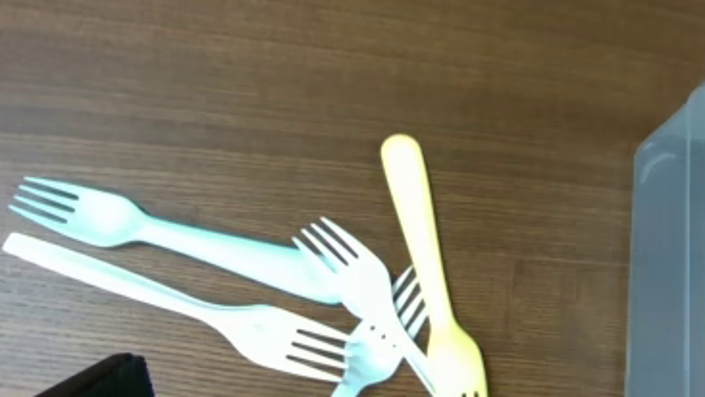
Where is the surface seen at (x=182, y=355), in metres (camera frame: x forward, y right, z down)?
(0.306, -0.076, 0.071)

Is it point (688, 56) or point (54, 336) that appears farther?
point (688, 56)

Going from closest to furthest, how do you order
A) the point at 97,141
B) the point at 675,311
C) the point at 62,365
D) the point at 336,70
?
the point at 675,311 < the point at 62,365 < the point at 97,141 < the point at 336,70

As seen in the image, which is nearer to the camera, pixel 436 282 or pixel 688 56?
pixel 436 282

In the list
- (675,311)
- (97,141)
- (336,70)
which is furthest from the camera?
(336,70)

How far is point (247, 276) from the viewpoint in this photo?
315mm

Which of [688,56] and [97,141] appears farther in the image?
[688,56]

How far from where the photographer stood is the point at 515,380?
309 mm

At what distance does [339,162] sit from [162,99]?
0.321 ft

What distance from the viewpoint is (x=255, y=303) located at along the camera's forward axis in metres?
0.31

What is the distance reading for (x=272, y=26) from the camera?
0.36 m

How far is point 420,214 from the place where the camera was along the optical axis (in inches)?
12.94

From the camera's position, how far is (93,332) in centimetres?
30.7

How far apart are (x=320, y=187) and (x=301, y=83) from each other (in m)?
0.06

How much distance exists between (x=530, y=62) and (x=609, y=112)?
5.7 cm

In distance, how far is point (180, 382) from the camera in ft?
0.99

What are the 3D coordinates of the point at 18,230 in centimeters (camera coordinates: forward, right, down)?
(31.9, -15.3, 1.4)

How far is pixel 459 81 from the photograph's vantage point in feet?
1.18

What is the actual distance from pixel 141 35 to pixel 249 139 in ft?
0.28

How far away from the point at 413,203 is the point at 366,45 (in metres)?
0.10

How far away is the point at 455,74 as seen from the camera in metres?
0.36

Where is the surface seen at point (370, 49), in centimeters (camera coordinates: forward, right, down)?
(36.3, 1.2, -8.7)

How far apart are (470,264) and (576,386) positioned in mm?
82
